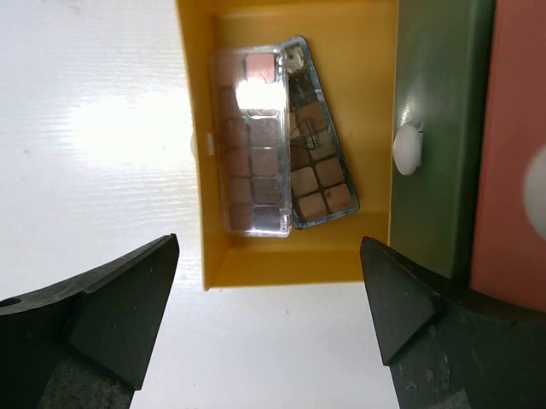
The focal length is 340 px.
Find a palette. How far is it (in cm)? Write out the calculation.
Pixel: (249, 76)
Endpoints: (247, 48), (259, 235)
Size in the image = √((259 - 247)² + (235 - 48)²) = 187 px
Real size ≈ 13.1 cm
Distance = focal length × real size / size in the image = 340 × 13.1 / 187 = 23.8 cm
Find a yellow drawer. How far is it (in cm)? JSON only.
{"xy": [350, 34], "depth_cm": 23.2}
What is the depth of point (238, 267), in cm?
24.0
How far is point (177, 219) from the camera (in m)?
0.270
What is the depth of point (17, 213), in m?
0.270
